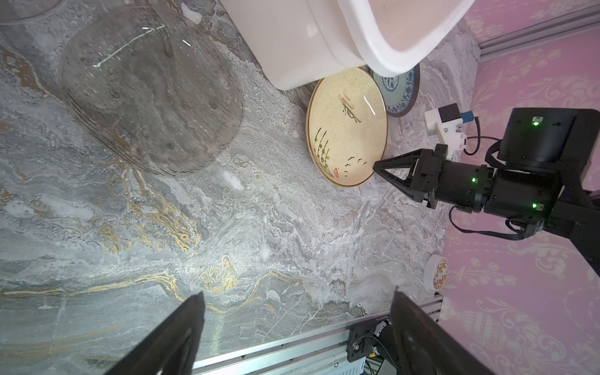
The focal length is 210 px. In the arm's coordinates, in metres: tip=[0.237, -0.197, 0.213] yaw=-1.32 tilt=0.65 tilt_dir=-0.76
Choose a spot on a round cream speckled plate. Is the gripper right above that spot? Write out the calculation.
Round cream speckled plate: at (347, 116)
Going straight down, the gripper lands at: (207, 207)
Gap right in the image ≈ 0.227 m
Gap up in the image ≈ 0.121 m
Image right, in the arm's axes = (cos(yaw), sin(yaw)) = (cos(-1.32), sin(-1.32)) = (0.248, -0.969)
Image up, in the arm's axes = (-sin(yaw), cos(yaw)) = (0.969, 0.248)
Move = gap right · image right + gap up · image up = 0.227 · (0.248, -0.969) + 0.121 · (0.969, 0.248) = (0.174, -0.190) m
Goal = tip + move = (0.237, -0.197) + (0.174, -0.190) = (0.411, -0.387) m
Length of the move = √(0.174² + (-0.190)²) = 0.258 m
Lined up (within 0.02 m)? 0.258 ≥ 0.02, so no
